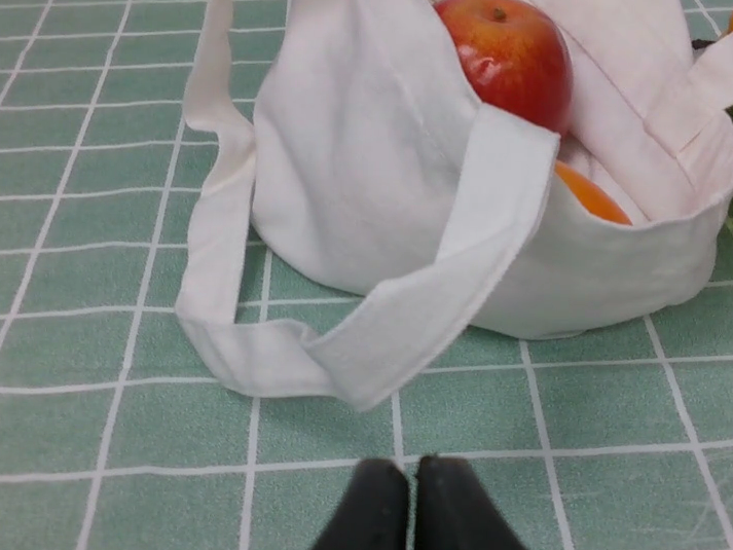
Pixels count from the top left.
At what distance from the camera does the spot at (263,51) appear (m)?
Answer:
around 0.507 m
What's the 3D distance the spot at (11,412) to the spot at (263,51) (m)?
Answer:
around 0.264 m
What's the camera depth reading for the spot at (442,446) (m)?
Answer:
around 0.293 m
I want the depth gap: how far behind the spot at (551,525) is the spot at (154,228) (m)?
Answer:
around 0.117 m
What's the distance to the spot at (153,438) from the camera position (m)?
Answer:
around 0.301 m
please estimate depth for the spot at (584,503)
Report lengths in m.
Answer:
around 0.275 m
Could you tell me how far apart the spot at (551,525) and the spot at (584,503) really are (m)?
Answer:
around 0.013 m
